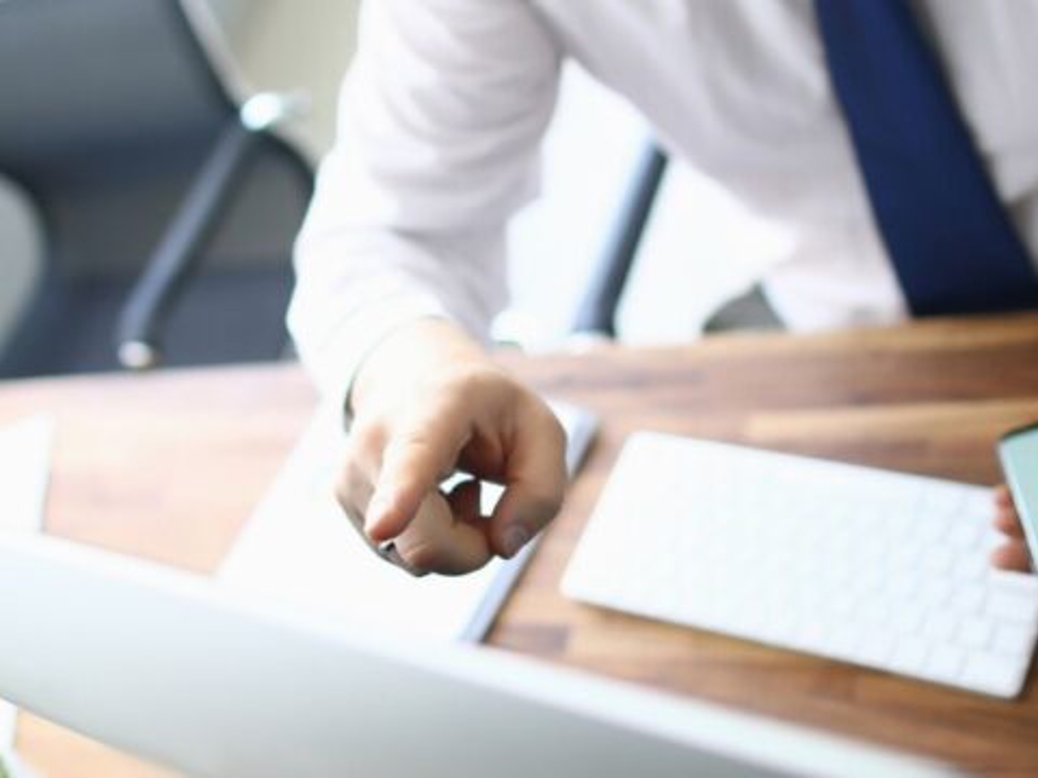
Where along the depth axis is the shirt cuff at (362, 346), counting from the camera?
Somewhere near 118.5 cm.
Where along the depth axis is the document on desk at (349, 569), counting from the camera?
Somewhere near 125.6 cm.
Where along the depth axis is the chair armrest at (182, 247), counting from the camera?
Somewhere near 179.3 cm.
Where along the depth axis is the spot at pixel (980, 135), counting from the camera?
Somewhere near 121.0 cm.
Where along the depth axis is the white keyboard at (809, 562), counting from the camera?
Somewhere near 113.0 cm.
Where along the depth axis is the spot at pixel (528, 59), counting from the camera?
Somewhere near 128.6 cm.
